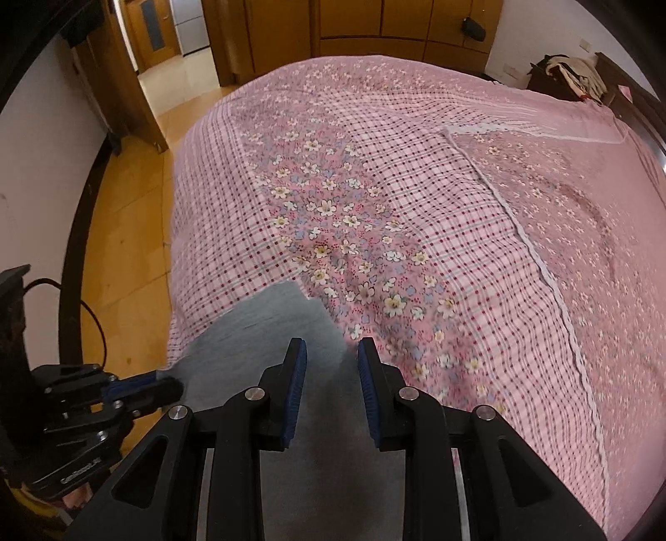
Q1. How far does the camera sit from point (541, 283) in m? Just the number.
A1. 0.131

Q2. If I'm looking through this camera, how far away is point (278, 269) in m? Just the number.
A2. 0.148

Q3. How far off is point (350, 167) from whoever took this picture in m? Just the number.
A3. 0.166

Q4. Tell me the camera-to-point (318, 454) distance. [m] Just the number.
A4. 0.109

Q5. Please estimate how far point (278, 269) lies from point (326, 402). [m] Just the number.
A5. 0.079

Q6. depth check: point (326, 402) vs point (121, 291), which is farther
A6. point (121, 291)

